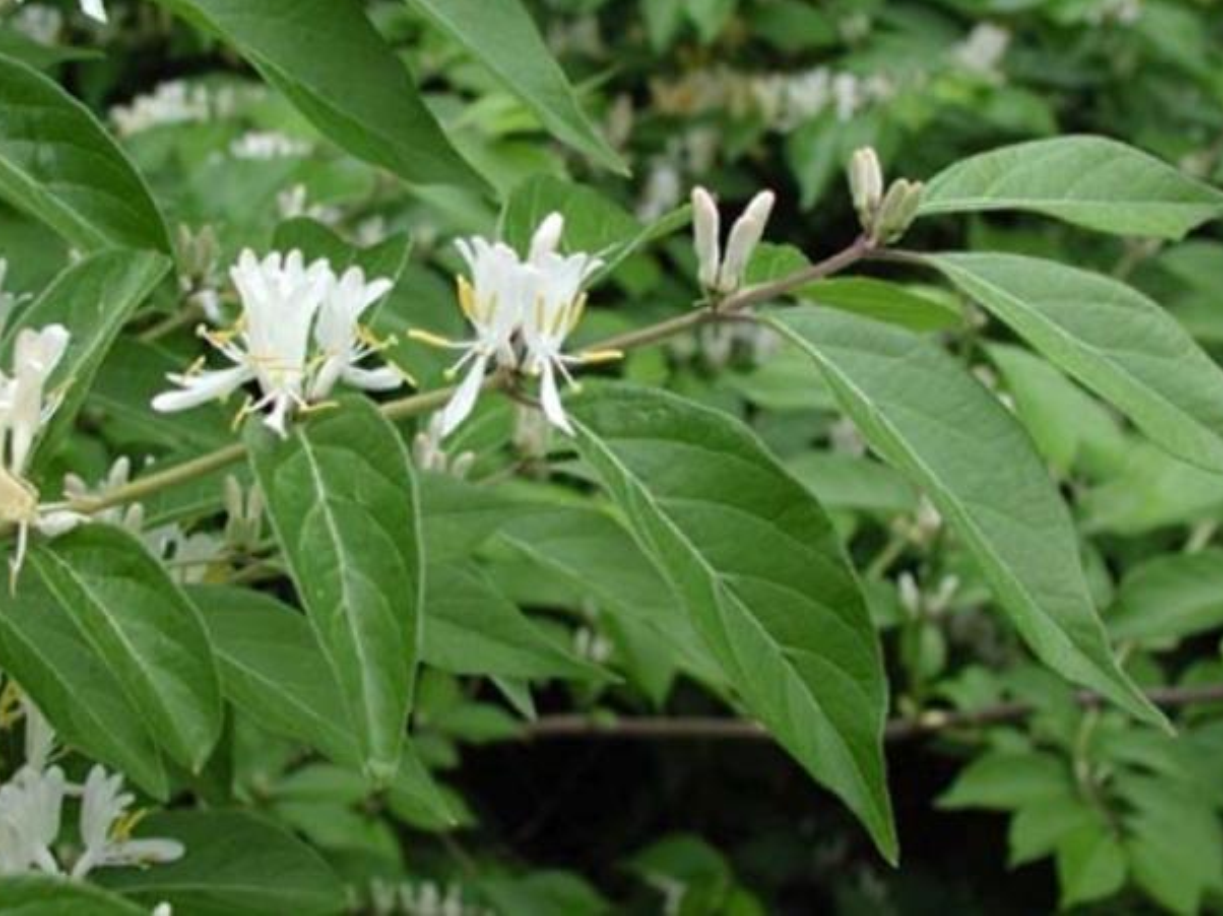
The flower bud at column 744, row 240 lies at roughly 56.1 centimetres from the camera.
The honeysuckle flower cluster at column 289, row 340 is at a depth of 54.3 centimetres.
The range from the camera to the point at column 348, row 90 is 59.1 centimetres.
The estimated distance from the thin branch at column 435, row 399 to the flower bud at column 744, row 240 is 5.4 centimetres.
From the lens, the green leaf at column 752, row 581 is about 52.6 centimetres away.
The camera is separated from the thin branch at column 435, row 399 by 55.0 centimetres.
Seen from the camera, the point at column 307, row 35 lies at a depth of 59.2 centimetres.
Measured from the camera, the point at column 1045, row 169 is 57.2 centimetres away.
